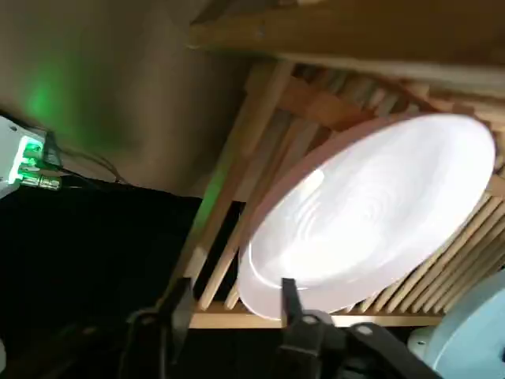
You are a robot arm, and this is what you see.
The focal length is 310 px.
my fingertips and the round pale plate at x=375, y=199, less than 8.2 inches apart?
Answer: Yes
